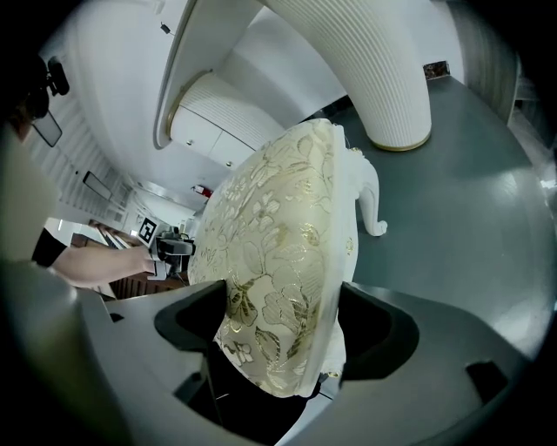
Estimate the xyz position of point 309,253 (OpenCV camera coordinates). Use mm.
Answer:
(16, 17, 68)

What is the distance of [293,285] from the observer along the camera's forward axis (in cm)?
6.6

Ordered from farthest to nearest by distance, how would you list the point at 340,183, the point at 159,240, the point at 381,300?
the point at 159,240 > the point at 340,183 > the point at 381,300

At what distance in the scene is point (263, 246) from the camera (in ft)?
0.282

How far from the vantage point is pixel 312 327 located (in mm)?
63

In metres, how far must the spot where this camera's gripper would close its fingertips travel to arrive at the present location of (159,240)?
0.307

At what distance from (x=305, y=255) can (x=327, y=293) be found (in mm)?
24

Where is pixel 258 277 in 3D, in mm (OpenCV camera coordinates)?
(-12, 35, 78)

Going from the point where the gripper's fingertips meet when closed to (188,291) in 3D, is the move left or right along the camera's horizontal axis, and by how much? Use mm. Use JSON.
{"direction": "left", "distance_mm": 39}

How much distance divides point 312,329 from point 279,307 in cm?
2.4

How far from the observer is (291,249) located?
0.072m

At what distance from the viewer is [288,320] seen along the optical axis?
2.62 inches

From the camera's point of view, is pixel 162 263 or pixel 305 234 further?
pixel 162 263

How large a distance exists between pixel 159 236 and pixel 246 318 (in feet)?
1.061

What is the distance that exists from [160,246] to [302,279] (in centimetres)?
34.0

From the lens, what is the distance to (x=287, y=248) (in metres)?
0.074

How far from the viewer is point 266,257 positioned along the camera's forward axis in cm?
8.1

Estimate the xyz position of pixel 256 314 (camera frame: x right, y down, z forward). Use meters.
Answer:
(-0.014, 0.060, 0.074)

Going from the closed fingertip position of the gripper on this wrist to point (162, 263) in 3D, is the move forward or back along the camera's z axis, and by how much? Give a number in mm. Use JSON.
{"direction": "forward", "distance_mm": 156}

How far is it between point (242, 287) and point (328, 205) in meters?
0.079

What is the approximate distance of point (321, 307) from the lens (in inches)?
2.49

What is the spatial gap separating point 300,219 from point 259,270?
0.135 feet

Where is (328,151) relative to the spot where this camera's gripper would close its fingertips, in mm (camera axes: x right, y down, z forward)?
(53, -118, 2)

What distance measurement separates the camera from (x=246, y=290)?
0.083 m

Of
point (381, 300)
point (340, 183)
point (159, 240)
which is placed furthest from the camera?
point (159, 240)

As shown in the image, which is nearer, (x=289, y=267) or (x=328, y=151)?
(x=289, y=267)
